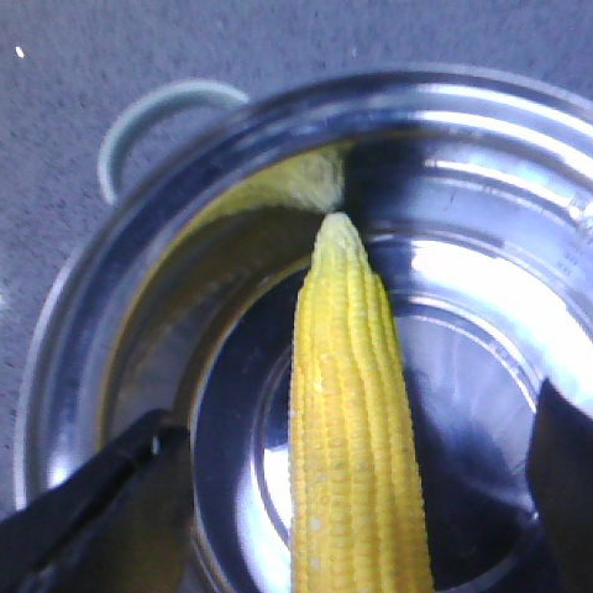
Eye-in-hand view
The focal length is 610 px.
side offset the yellow corn near (342,321) ... 0.5 centimetres left
axial distance tip to the yellow corn near (342,321) ... 11.5 centimetres
